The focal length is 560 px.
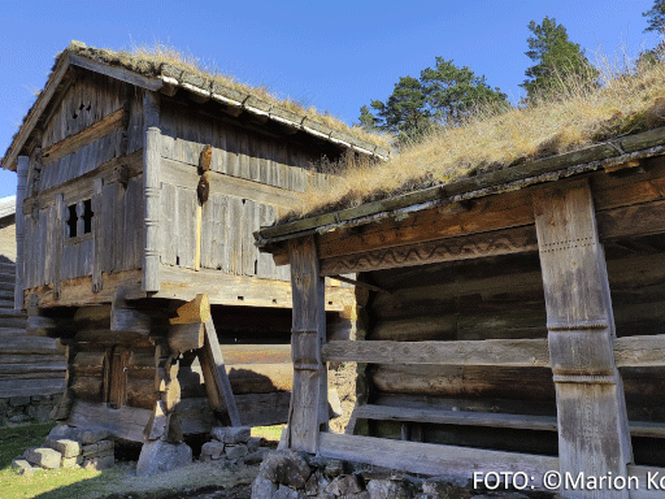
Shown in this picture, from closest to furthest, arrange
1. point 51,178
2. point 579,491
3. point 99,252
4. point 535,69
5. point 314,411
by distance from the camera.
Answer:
point 579,491, point 314,411, point 99,252, point 51,178, point 535,69

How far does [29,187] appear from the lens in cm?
1180

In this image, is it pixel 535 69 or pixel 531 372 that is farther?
pixel 535 69

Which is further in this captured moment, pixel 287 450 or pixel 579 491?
pixel 287 450

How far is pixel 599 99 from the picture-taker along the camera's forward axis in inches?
210

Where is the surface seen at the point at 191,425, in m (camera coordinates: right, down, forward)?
(-2.48, 3.09, 9.68)

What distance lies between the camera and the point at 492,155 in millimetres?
4911

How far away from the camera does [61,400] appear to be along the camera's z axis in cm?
1173

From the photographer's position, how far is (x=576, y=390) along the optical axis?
4.39 metres

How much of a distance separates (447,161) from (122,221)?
237 inches

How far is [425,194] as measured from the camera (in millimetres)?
5049

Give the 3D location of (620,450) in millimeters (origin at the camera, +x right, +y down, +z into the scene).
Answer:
(2077, 1452, 4126)

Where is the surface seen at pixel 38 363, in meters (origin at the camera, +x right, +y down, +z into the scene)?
(-9.19, 3.55, 16.96)

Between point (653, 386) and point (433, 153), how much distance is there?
3.18 metres

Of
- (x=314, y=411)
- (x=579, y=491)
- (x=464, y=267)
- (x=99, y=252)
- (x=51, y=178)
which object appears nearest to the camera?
(x=579, y=491)

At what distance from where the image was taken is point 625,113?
4392 millimetres

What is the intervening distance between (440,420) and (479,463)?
1.35 m

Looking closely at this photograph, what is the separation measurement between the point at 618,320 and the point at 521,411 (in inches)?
58.0

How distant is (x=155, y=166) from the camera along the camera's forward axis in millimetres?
8790

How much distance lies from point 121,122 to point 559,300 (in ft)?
26.2

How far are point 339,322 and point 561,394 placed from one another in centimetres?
750

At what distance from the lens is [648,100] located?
4400 mm

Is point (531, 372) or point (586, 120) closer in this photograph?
point (586, 120)
